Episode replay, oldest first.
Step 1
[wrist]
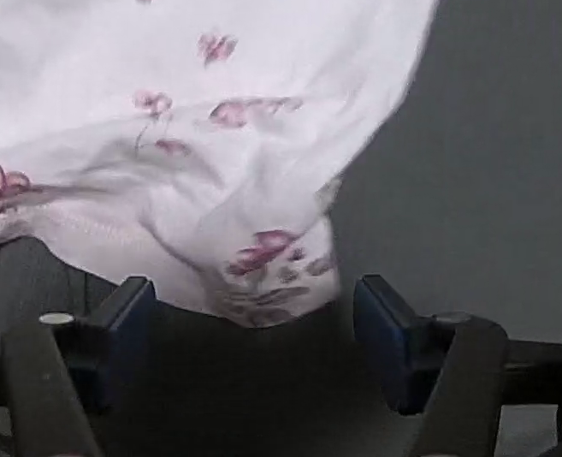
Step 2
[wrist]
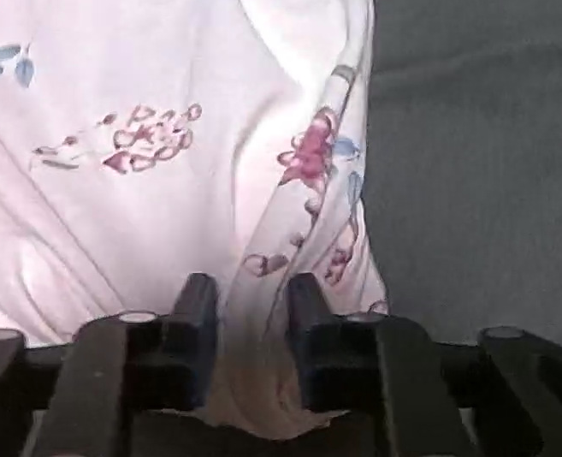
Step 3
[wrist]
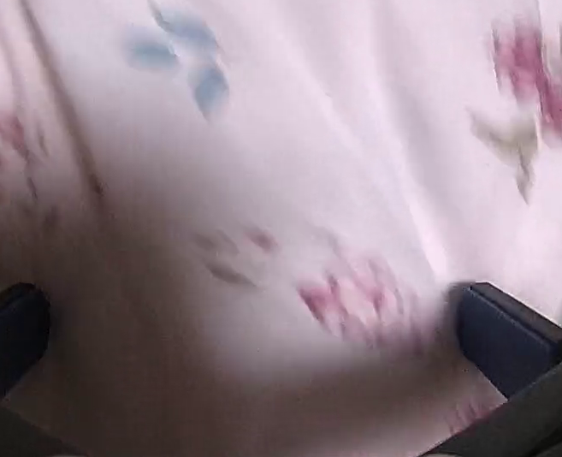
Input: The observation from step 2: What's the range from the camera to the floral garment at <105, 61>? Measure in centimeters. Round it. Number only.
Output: 16
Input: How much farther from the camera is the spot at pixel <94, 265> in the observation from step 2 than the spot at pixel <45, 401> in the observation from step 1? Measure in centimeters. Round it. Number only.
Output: 8
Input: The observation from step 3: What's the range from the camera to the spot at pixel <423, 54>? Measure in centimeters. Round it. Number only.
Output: 15
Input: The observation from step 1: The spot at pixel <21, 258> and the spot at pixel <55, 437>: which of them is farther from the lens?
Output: spot at pixel <21, 258>
